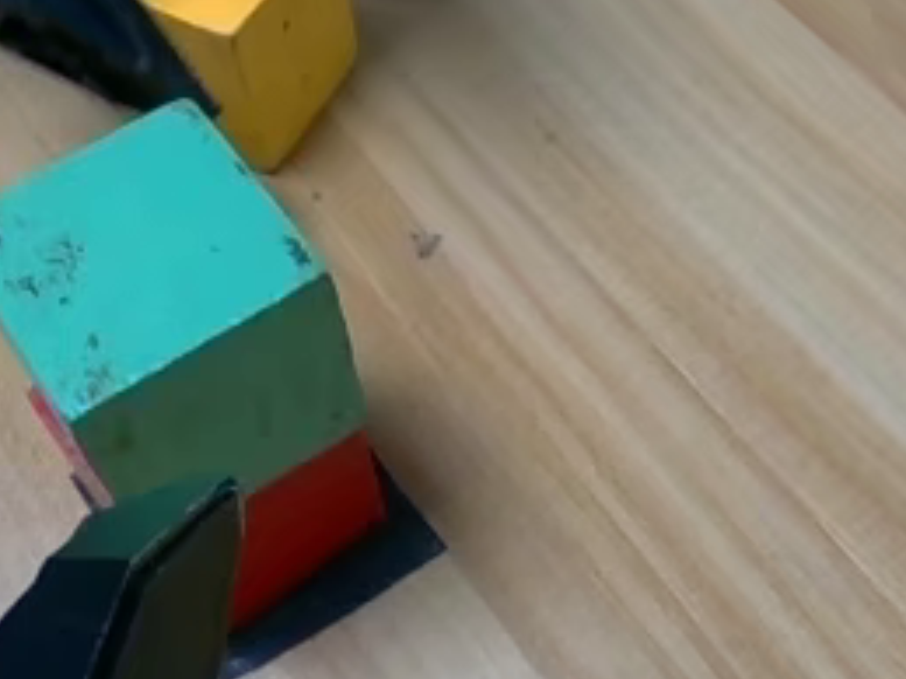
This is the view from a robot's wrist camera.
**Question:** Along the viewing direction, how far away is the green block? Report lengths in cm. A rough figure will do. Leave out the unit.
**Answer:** 19

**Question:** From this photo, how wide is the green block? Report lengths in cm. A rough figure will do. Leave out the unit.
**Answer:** 4

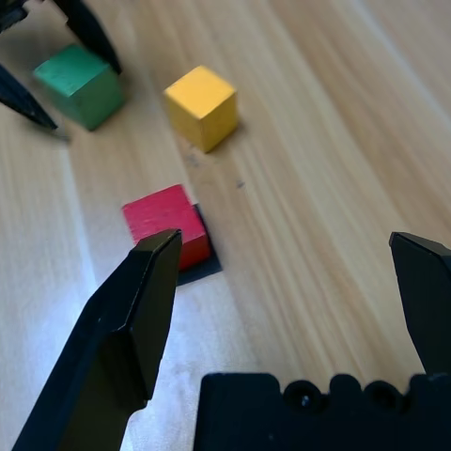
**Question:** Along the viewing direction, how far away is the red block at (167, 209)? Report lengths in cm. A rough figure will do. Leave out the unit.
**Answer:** 23

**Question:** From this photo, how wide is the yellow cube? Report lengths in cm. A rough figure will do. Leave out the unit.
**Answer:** 6

